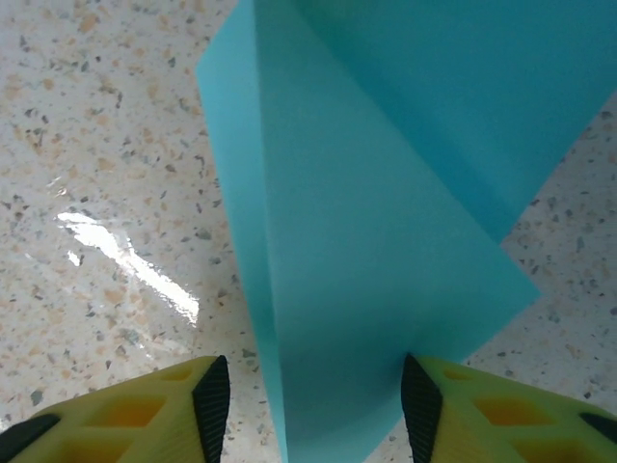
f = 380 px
Operator: the 3d offset from hand to the light-blue paper plane in hand frame
Robot: Approximately 1.9 centimeters to the right, 5.2 centimeters up and 3.3 centimeters forward.
